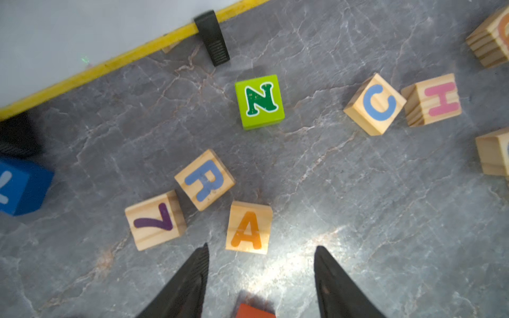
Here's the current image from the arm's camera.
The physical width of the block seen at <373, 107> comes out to 3.2 cm.
